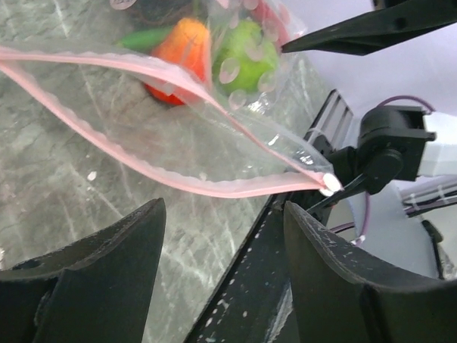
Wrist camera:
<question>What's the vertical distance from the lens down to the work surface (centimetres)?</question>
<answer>about 22cm</answer>
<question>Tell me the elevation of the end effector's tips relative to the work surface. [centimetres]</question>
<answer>about 12cm</answer>
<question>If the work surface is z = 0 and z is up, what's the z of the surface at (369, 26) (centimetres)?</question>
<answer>about 18cm</answer>
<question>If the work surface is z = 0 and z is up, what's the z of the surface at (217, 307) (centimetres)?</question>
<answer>about 0cm</answer>
